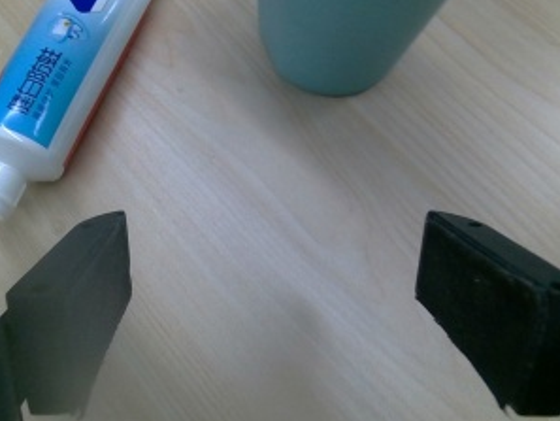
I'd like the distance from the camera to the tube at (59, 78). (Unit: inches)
6.0 in
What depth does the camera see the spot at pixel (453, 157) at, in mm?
199 mm
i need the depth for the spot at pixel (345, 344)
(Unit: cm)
16.6 cm
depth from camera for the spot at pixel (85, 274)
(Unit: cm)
7.0 cm
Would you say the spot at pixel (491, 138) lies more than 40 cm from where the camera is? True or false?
False
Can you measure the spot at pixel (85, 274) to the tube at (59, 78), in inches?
4.6 in
